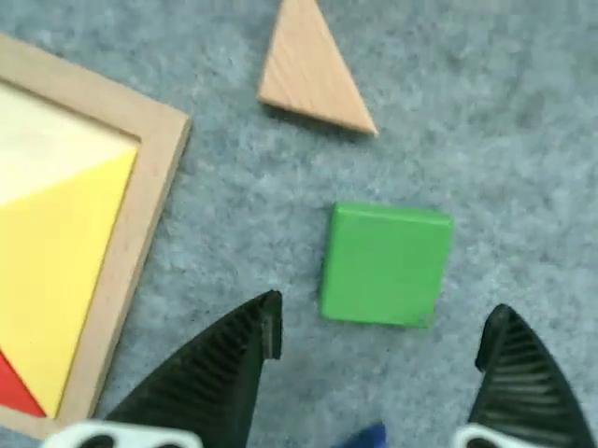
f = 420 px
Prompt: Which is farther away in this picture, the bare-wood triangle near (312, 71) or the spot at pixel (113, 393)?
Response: spot at pixel (113, 393)

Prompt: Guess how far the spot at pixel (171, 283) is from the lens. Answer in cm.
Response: 13.6

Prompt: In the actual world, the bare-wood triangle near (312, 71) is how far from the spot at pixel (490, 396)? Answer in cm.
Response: 8.4

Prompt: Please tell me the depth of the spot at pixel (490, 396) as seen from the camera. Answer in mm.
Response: 82

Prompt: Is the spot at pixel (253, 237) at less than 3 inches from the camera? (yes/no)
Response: No.

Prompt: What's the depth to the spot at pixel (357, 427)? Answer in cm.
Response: 15.2

